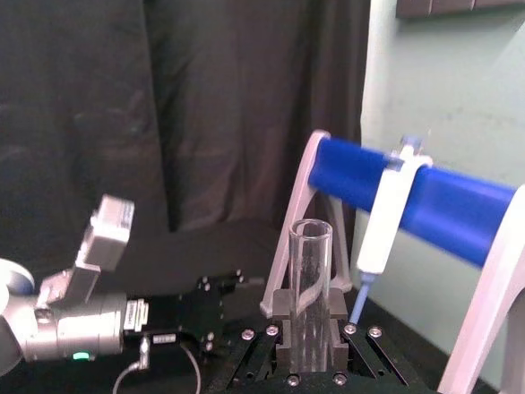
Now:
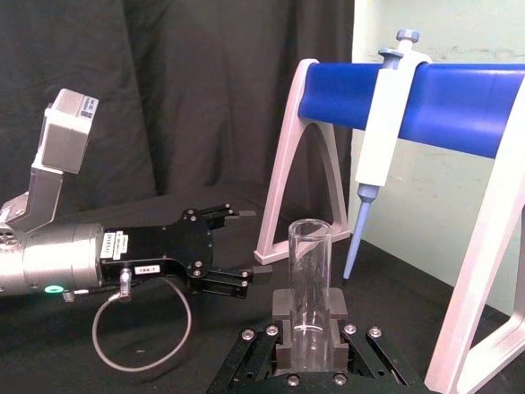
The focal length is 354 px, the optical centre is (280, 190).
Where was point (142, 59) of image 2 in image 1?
[164, 107]
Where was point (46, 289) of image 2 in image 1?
[74, 356]
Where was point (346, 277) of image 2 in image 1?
hidden
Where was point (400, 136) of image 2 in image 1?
[399, 228]
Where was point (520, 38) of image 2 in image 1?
[523, 109]
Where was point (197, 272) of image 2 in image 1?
[209, 346]
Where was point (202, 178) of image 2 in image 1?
[213, 216]
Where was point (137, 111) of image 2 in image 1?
[156, 154]
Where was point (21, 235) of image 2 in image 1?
[57, 310]
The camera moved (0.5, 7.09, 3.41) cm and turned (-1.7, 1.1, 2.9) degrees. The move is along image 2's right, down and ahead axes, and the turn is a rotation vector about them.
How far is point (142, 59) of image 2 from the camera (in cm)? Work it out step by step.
Same point in image 1: (164, 107)
Lens distortion: small
Without the rotation = (164, 107) rotated by (1.7, -1.1, -2.9) degrees = (151, 102)
Parallax in y = 102 - 59 = 43 px
Pixels from centre = 102 - 190 = -88 px
Depth = (focal length * move down - pixels from centre * move ahead) / parallax = (354 * 7.09 - (-88) * 3.41) / 43 = (2509.86 - (-300.08)) / 43 = 2809.94 / 43 = 65.3 cm
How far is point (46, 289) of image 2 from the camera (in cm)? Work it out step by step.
Same point in image 1: (74, 356)
Lens distortion: small
Without the rotation = (74, 356) rotated by (1.7, -1.1, -2.9) degrees = (76, 355)
Parallax in y = 355 - 289 = 66 px
Pixels from centre = 355 - 190 = 165 px
Depth = (focal length * move down - pixels from centre * move ahead) / parallax = (354 * 7.09 - 165 * 3.41) / 66 = (2509.86 - 562.65) / 66 = 1947.21 / 66 = 29.5 cm
